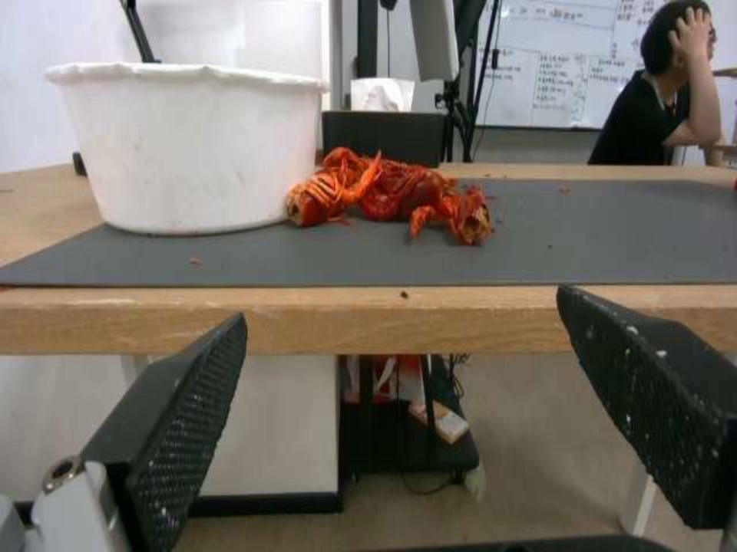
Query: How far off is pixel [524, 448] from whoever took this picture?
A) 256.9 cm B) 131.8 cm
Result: B
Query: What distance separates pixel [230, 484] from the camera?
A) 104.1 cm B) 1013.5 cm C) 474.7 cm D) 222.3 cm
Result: A
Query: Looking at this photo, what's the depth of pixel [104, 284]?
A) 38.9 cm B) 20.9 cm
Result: B
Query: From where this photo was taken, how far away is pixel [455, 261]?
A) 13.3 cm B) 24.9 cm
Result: B
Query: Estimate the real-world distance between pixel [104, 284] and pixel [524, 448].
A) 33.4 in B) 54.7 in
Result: B
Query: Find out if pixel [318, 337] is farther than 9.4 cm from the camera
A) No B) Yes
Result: B
